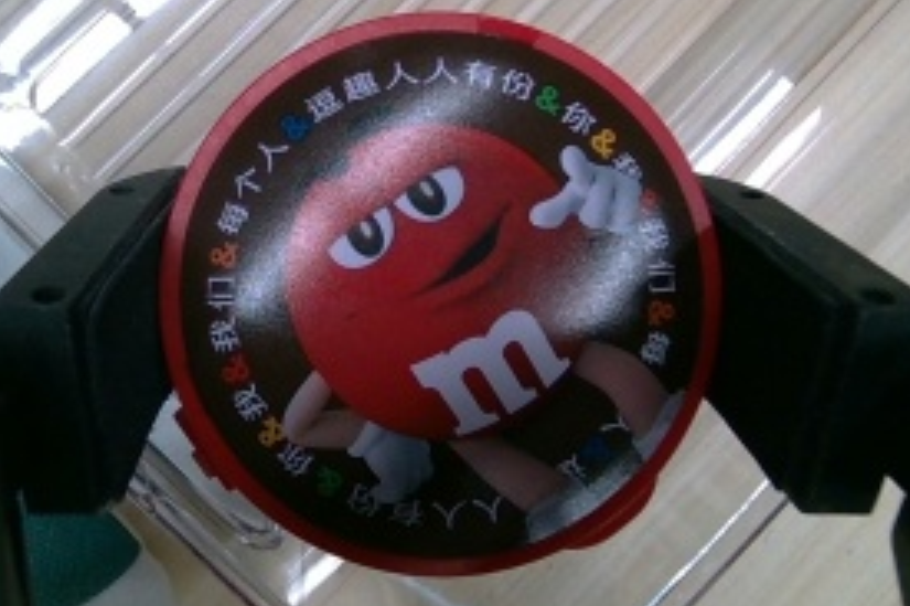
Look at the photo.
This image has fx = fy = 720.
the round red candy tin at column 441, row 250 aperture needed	0.06 m
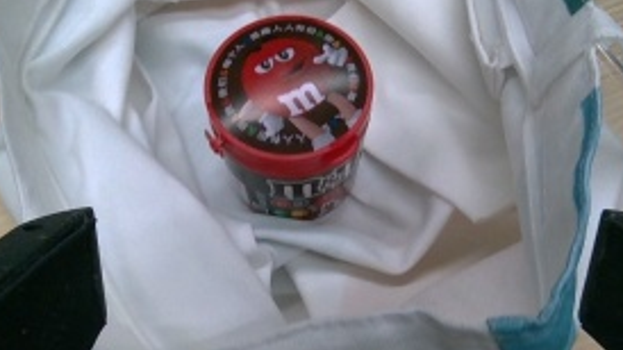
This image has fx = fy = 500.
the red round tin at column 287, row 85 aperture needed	0.06 m
